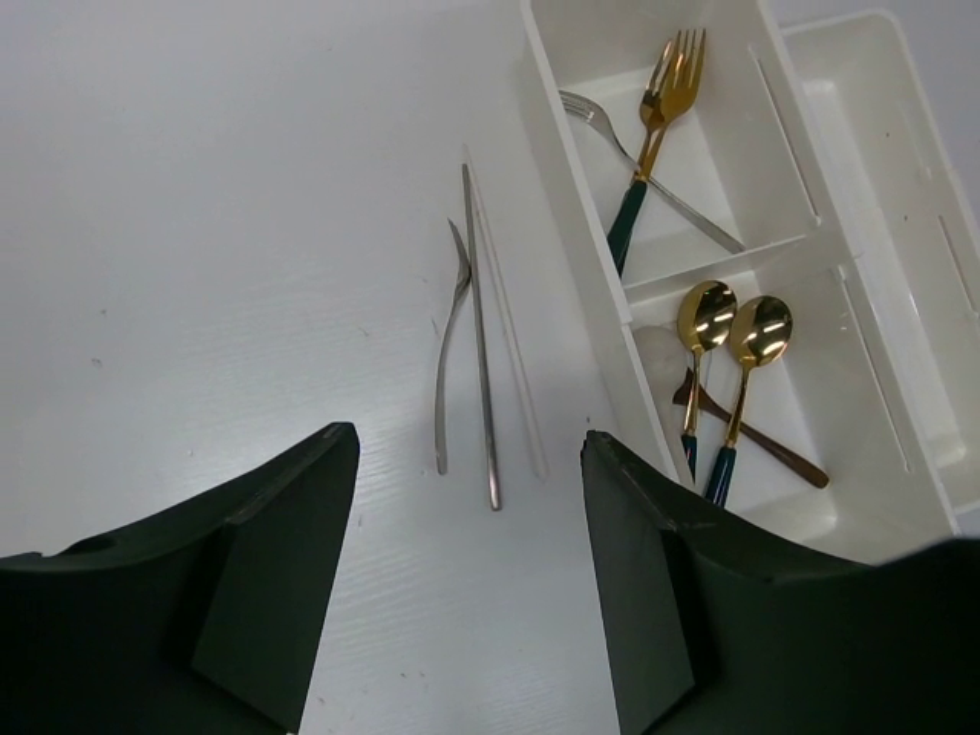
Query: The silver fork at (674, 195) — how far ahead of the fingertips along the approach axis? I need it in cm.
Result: 27.5
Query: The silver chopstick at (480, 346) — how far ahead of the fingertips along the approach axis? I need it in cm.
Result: 18.4
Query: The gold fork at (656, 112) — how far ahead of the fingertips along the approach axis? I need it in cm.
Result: 32.1
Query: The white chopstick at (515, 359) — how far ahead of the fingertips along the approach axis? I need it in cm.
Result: 18.0
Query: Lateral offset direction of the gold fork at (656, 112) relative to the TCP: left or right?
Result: right
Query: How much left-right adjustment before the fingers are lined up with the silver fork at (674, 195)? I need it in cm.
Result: 13.1 to the right
